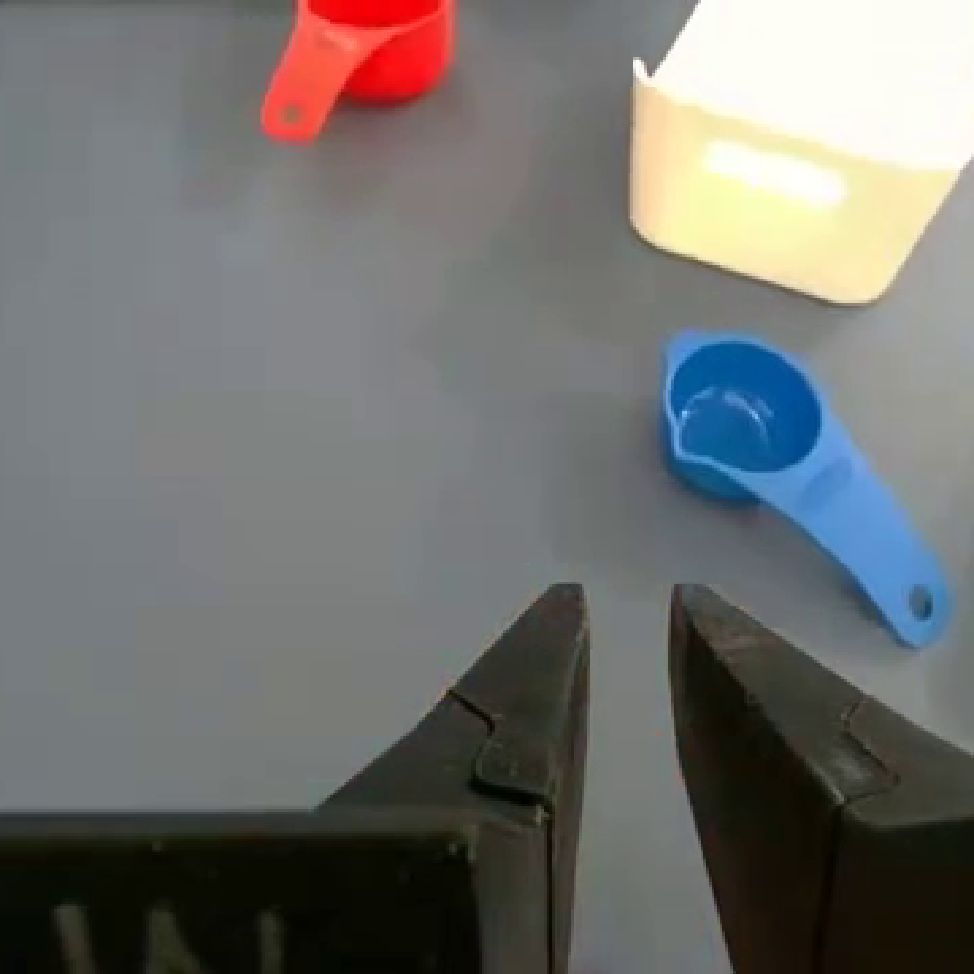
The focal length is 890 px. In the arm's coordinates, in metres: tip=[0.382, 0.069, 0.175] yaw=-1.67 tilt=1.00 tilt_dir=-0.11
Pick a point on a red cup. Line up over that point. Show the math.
Red cup: at (372, 44)
Going straight down, the gripper lands at: (595, 924)
Gap right in the picture: about -0.100 m
Gap up in the picture: about 0.366 m
Picture right, in the arm's axes = (cos(yaw), sin(yaw)) = (cos(-1.67), sin(-1.67)) = (-0.099, -0.995)
Picture up, in the arm's axes = (-sin(yaw), cos(yaw)) = (0.995, -0.099)
Move = gap right * picture right + gap up * picture up = -0.100 * (-0.099, -0.995) + 0.366 * (0.995, -0.099) = (0.374, 0.063) m
Goal = tip + move = (0.382, 0.069) + (0.374, 0.063) = (0.756, 0.132) m
Length of the move = sqrt(0.374^2 + 0.063^2) = 0.379 m
Lined up to begin with (within 0.02 m)? 0.379 >= 0.02, so no
